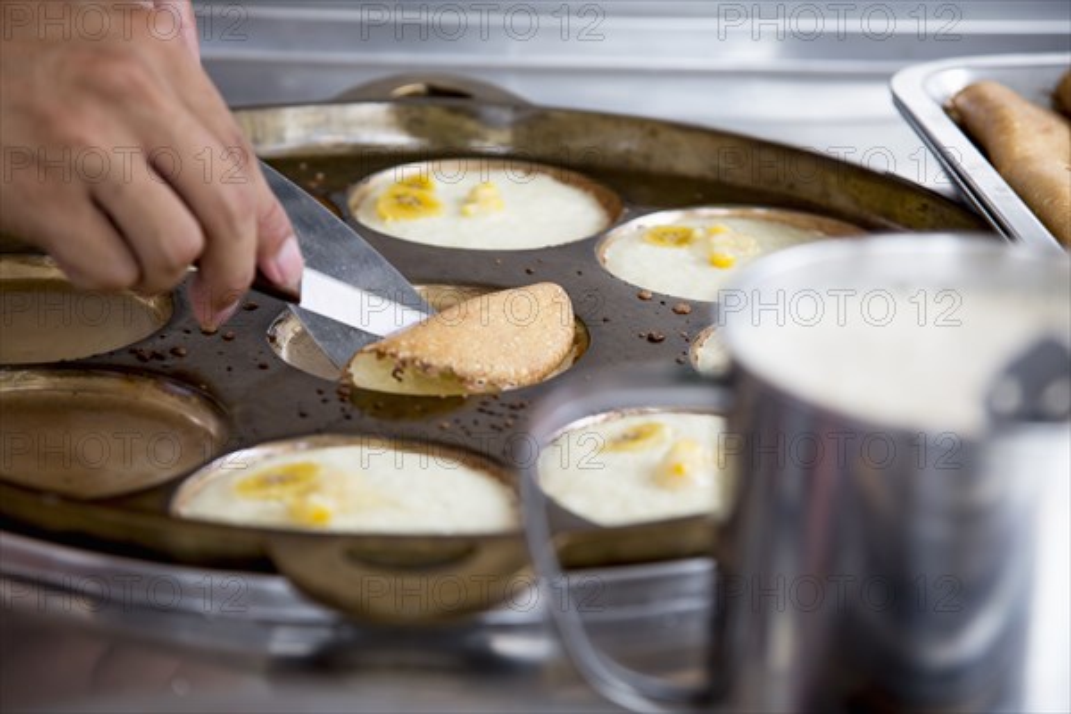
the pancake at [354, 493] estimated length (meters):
0.10
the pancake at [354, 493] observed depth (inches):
27
